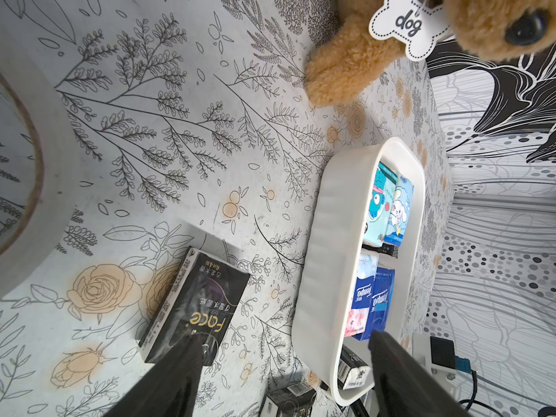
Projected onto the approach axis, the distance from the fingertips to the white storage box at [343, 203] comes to 13.7 cm.
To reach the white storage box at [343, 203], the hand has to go right.
